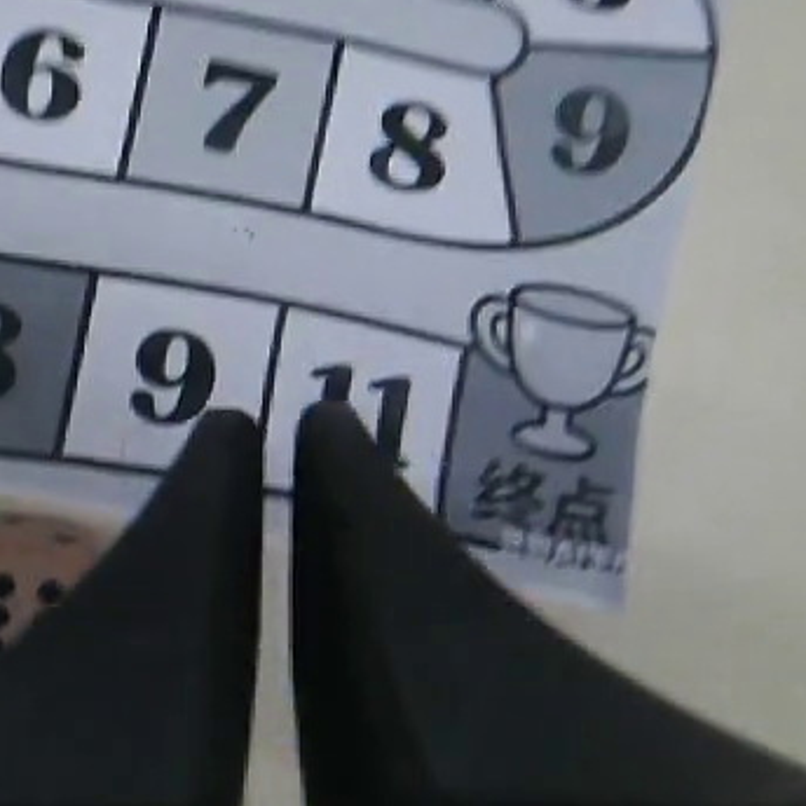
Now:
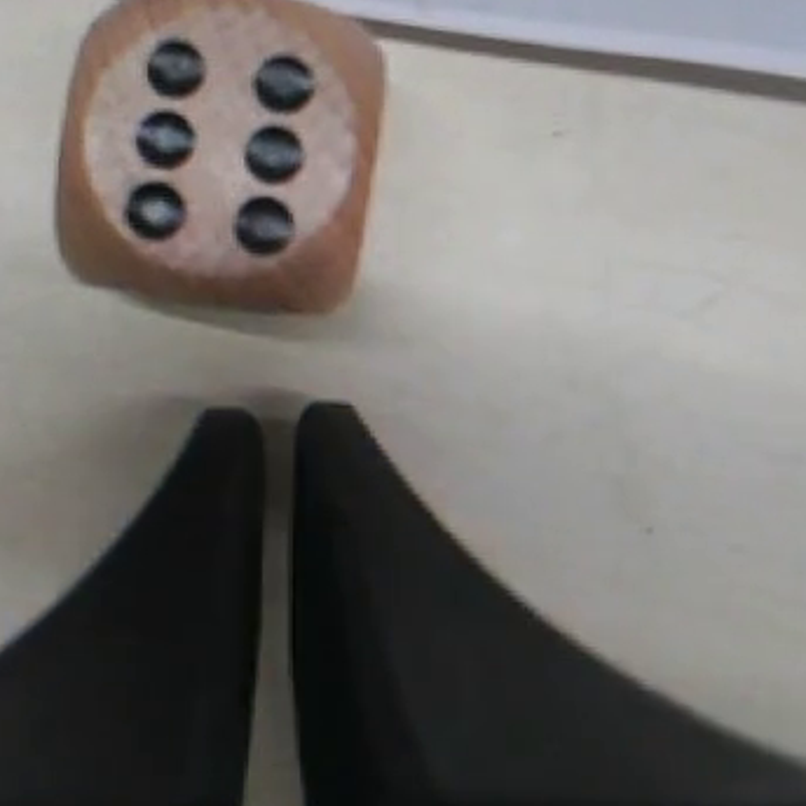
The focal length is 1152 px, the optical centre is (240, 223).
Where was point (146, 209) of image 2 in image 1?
out of view
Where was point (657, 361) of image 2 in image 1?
hidden
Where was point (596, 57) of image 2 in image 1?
hidden
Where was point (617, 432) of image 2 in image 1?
hidden
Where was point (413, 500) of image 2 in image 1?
on the gripper
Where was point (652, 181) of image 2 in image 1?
hidden
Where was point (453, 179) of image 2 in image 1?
hidden
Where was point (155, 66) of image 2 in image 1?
out of view
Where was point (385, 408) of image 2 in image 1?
hidden
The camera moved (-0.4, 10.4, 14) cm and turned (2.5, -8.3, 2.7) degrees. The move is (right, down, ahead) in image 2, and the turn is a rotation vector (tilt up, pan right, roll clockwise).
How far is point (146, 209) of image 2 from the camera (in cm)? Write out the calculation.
In image 1: out of view, so can't triangulate
Depth by eye: about 10.4 cm
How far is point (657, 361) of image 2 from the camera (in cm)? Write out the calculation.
In image 1: hidden, so can't triangulate
Depth by eye: about 13.0 cm
